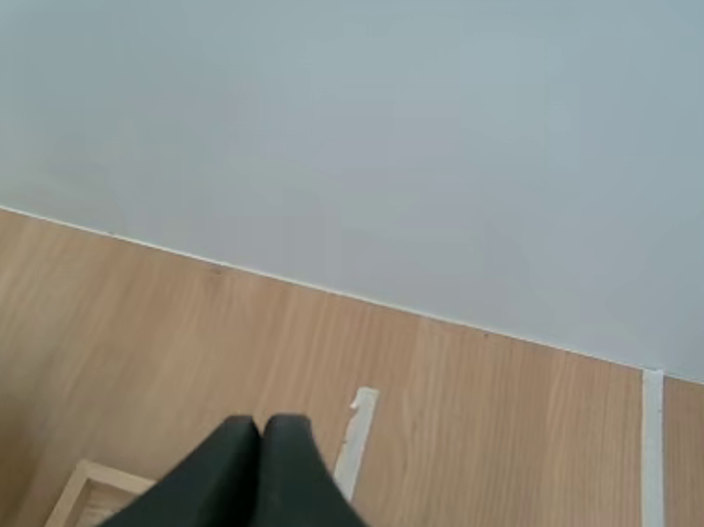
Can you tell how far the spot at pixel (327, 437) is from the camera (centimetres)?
40.1 centimeters
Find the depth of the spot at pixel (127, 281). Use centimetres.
45.3 centimeters
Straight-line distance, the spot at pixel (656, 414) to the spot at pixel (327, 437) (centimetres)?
19.3 centimeters
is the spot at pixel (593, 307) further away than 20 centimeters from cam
yes
